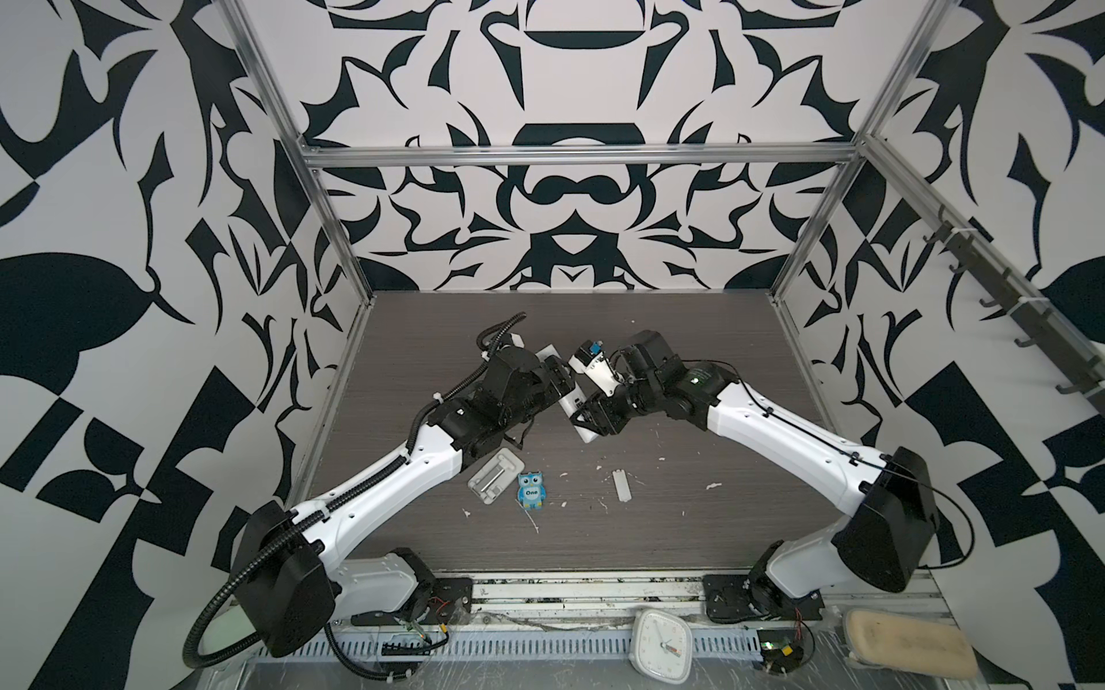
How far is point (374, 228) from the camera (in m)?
1.11
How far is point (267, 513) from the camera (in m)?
0.42
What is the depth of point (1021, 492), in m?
0.62
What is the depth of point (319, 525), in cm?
42.2
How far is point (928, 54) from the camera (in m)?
0.79
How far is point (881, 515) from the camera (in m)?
0.41
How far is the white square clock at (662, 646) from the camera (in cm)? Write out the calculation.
True size: about 9.8 cm
Edge pixels: (632, 641), (693, 651)
Size in the image = sqrt((693 - 632)^2 + (651 - 641)^2) = 62 px
Focal length: about 440 px
Depth = focal length * true size / size in the image = 440 * 9.8 / 62 = 69.5 cm
